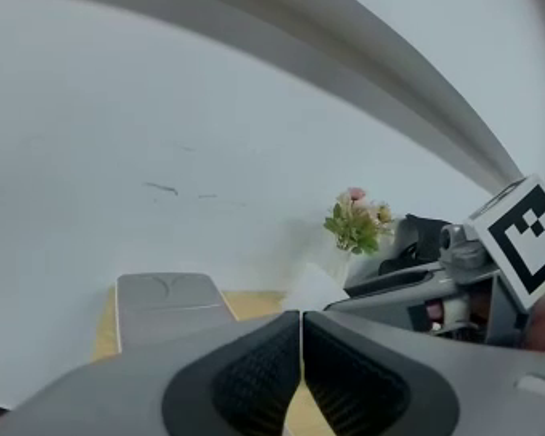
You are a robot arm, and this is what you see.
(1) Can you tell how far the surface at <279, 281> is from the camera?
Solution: 28.9 inches
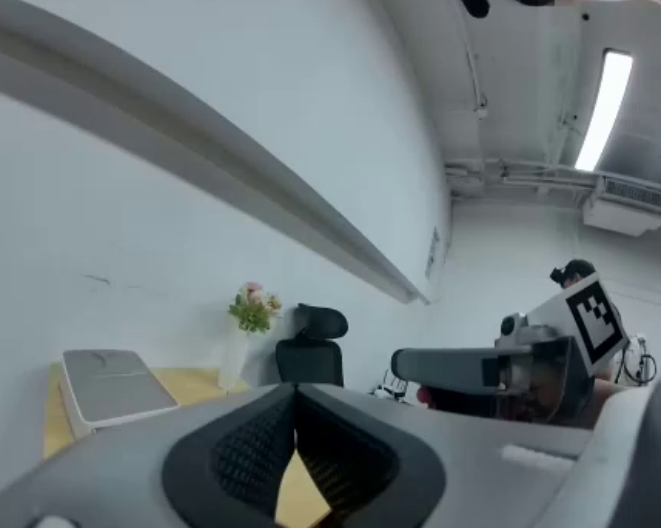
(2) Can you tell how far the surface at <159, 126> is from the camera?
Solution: 20.1 inches
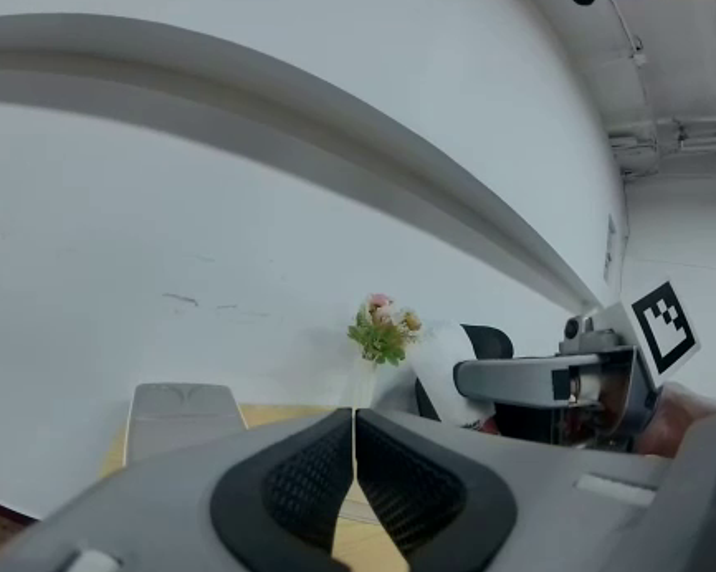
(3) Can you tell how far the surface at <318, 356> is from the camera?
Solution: 26.9 inches
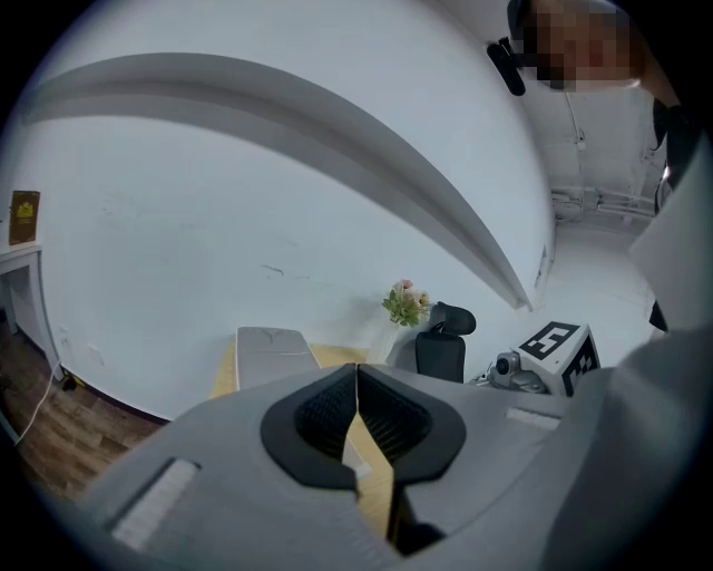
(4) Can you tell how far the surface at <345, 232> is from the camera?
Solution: 23.2 inches
